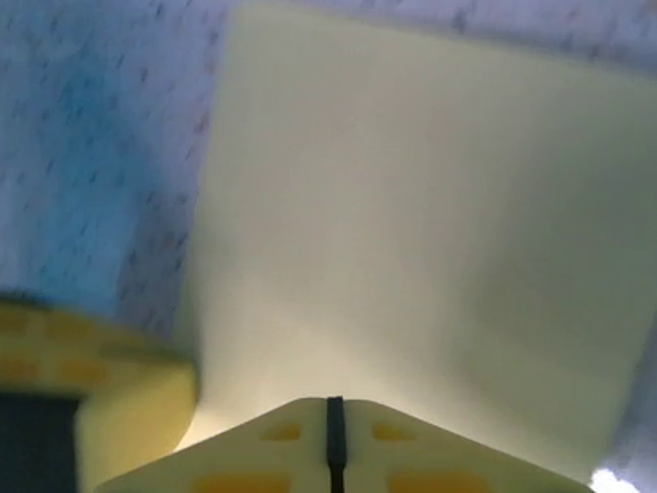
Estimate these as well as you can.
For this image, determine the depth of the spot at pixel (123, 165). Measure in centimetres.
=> 15.5 centimetres
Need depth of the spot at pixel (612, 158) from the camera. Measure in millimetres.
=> 99 millimetres
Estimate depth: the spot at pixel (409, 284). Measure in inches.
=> 4.7 inches
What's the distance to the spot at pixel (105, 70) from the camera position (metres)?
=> 0.154 metres
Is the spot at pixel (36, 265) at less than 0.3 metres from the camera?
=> yes
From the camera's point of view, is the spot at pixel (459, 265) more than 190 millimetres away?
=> no
